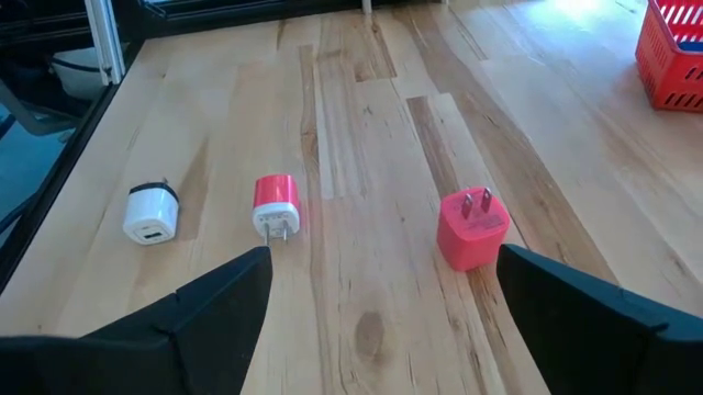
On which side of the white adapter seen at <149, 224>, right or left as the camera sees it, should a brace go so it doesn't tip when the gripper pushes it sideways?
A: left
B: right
A
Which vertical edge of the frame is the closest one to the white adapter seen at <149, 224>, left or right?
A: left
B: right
A
